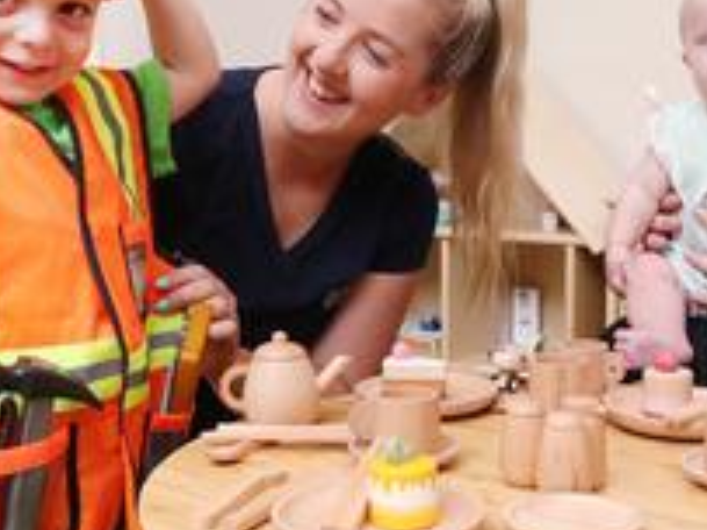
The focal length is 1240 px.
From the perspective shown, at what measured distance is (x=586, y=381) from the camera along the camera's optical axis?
1433 millimetres

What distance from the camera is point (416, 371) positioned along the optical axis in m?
1.56

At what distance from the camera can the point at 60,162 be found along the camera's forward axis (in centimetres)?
136

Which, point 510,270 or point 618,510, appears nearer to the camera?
point 618,510

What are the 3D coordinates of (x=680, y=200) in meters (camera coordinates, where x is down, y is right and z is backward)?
(-0.10, 0.54, -2.02)

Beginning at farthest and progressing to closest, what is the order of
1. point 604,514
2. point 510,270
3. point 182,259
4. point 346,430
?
1. point 510,270
2. point 182,259
3. point 346,430
4. point 604,514

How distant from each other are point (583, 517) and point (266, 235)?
87 centimetres

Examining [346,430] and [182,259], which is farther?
[182,259]

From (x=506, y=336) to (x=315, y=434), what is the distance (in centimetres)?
187

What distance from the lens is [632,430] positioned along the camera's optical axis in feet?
4.65

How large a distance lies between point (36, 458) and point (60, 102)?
405 millimetres

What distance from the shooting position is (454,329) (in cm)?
300

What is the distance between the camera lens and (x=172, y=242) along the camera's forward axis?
1897 mm

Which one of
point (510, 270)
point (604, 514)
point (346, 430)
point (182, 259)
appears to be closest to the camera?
point (604, 514)

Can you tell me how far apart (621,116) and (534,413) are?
1987mm

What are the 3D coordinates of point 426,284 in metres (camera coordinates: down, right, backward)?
(0.06, 0.20, -3.38)

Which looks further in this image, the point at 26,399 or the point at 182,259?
the point at 182,259

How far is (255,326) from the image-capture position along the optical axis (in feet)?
6.28

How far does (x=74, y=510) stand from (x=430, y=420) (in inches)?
16.0

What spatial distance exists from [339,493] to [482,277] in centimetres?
110

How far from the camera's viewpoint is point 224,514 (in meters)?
1.16

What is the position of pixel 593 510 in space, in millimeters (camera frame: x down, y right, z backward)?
(225, 221, -1113)

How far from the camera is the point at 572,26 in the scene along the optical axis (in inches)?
125
